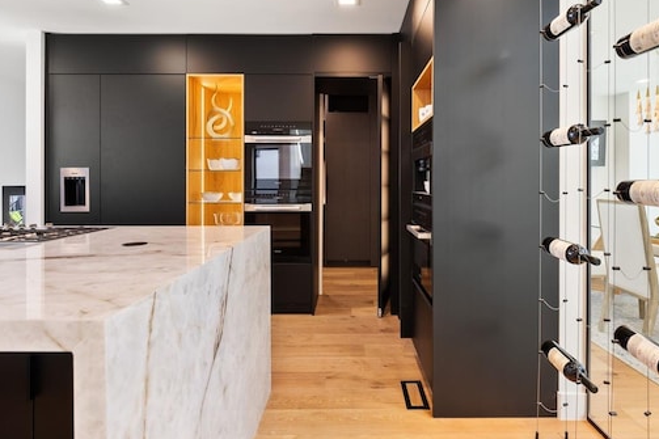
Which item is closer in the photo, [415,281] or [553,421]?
[553,421]

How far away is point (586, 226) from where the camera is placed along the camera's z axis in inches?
79.1

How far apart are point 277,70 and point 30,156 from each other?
7.59 ft

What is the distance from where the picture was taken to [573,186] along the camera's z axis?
2012mm

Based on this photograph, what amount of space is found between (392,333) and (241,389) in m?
1.87

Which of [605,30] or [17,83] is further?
[17,83]

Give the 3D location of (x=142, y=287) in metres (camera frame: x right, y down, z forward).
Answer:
(-0.38, 0.14, 0.89)

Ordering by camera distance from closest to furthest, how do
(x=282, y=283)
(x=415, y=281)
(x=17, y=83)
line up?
(x=415, y=281), (x=282, y=283), (x=17, y=83)

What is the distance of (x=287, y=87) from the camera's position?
12.3ft

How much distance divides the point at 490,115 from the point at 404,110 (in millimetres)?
1332

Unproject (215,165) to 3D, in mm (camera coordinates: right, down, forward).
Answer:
(-1053, -506, 3966)

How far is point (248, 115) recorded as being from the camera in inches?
149

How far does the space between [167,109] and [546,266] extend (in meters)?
3.34

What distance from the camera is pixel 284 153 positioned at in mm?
3833

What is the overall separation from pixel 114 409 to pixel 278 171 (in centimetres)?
323

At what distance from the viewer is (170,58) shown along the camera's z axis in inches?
150

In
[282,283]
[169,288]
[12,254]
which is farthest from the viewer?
[282,283]

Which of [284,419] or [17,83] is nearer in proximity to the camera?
[284,419]

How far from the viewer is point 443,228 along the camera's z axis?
2.08m

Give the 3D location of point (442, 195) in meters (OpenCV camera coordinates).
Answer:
(0.56, -0.12, 2.06)

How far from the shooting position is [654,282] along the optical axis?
1.54 meters

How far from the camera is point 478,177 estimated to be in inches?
80.4

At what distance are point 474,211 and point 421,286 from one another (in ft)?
2.75
